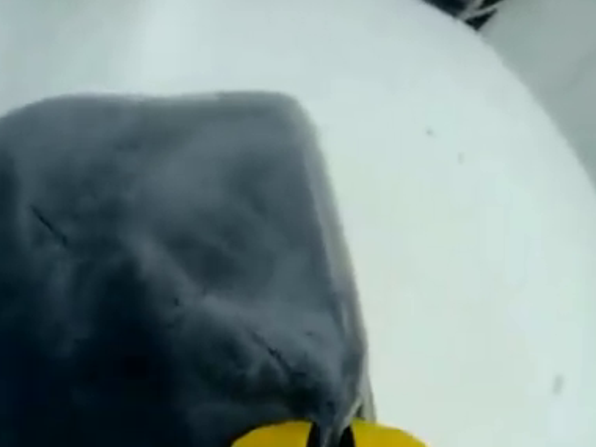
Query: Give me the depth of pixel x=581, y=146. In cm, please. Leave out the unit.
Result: 164.9
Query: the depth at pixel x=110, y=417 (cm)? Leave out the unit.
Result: 8.6
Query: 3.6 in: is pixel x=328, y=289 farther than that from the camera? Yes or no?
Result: Yes.
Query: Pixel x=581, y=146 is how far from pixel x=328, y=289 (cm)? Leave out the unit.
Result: 252.6
